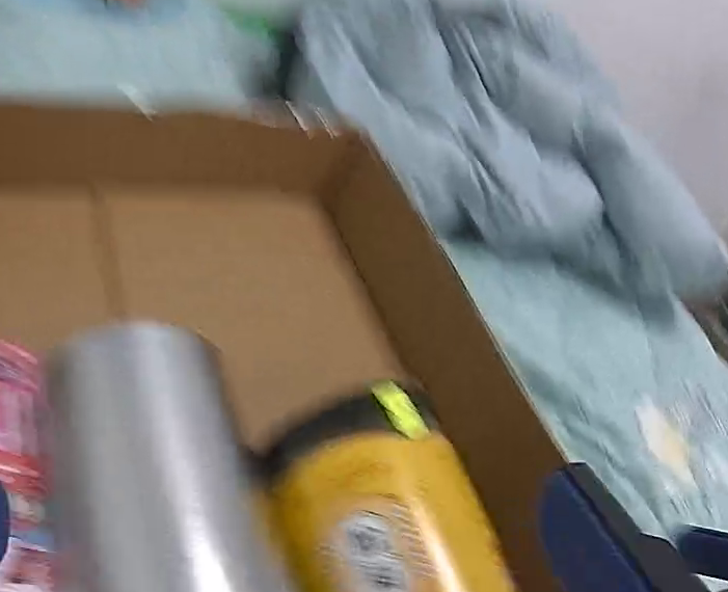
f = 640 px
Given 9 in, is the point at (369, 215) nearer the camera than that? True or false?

False

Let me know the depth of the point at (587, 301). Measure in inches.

Approximately 23.2 in

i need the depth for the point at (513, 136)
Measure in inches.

Approximately 21.6 in

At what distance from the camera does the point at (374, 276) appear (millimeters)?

Approximately 449 mm

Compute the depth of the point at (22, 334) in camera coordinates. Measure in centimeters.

Approximately 31.7 cm

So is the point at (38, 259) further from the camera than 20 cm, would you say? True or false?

True

